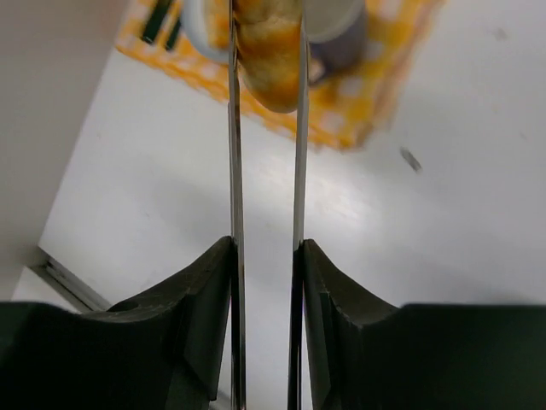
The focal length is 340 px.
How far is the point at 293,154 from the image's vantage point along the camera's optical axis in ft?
1.493

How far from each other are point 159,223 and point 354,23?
390 mm

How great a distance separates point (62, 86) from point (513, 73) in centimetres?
65.0

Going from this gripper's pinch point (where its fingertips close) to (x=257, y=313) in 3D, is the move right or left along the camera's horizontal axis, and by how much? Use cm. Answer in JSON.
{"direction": "left", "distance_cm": 2.6}

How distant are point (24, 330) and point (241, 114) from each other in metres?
0.473

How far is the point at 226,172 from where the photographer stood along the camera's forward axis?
1.609 feet

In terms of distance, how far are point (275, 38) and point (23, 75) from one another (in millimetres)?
525

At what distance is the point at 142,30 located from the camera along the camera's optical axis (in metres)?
0.556

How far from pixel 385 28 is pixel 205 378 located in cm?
44.0

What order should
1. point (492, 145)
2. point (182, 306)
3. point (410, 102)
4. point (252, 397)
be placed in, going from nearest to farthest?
point (182, 306) → point (492, 145) → point (410, 102) → point (252, 397)

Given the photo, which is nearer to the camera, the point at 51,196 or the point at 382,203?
the point at 382,203

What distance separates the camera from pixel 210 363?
0.097m

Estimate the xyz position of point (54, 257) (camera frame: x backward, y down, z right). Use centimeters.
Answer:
(-61.1, 10.1, -41.8)

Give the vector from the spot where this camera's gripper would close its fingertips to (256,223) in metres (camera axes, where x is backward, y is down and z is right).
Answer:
(-0.316, 0.010, -0.028)

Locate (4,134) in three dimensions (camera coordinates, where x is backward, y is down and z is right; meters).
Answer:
(-0.512, -0.105, -0.427)

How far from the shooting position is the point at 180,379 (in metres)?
0.071

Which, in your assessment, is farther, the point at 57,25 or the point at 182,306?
the point at 57,25

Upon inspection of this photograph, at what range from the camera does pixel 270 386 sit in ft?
1.437

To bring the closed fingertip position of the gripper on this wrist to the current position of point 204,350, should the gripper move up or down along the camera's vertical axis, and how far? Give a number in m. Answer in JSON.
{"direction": "down", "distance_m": 0.021}

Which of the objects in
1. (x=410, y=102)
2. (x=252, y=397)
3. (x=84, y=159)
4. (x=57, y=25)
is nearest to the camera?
(x=410, y=102)

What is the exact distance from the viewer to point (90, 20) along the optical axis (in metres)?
0.545

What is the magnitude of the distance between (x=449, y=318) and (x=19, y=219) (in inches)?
28.62

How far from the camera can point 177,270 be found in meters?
0.507

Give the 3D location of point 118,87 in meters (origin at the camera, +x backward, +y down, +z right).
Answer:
(-0.583, -0.202, -0.286)

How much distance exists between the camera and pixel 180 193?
51.7 cm

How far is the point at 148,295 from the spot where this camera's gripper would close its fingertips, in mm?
70

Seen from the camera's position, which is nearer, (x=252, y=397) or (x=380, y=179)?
(x=380, y=179)
